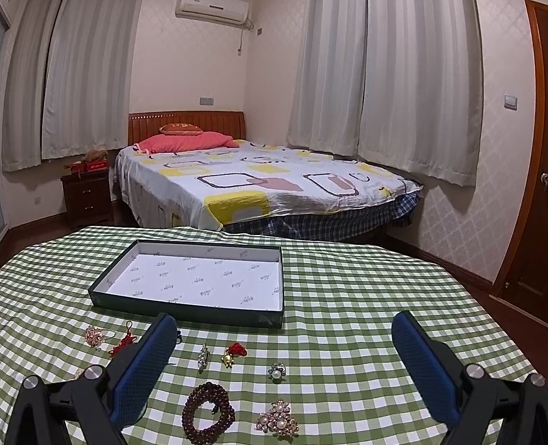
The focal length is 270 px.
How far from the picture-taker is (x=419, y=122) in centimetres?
139.2

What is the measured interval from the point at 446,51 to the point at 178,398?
6.433 ft

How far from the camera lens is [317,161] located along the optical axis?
174.9 centimetres

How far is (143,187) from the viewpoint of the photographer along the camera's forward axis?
129.2cm

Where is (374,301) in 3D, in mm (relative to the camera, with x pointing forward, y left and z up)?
(441, -183, -141)

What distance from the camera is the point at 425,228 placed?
1.60m

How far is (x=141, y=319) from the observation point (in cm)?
35.9

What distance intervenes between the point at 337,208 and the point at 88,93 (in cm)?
241.3

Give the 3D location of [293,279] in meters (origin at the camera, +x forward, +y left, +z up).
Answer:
(0.500, -0.038, -0.110)

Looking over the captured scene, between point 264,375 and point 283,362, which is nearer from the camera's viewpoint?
point 264,375

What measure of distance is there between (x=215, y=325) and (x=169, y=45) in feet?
9.63

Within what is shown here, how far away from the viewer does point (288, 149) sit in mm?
2325

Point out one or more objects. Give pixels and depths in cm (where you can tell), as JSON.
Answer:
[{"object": "pearl flower brooch", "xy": [278, 419], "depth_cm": 21.3}, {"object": "dark red bead bracelet", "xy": [208, 420]}, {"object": "thin silver pin", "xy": [203, 356], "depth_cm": 29.8}, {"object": "small pearl ring", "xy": [277, 372]}]

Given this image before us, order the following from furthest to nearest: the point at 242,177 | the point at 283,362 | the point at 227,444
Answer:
the point at 242,177
the point at 283,362
the point at 227,444

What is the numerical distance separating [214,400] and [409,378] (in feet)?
0.82

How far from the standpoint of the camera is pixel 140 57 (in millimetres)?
2052

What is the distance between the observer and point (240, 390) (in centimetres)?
26.0

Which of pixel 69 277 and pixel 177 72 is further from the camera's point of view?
pixel 177 72
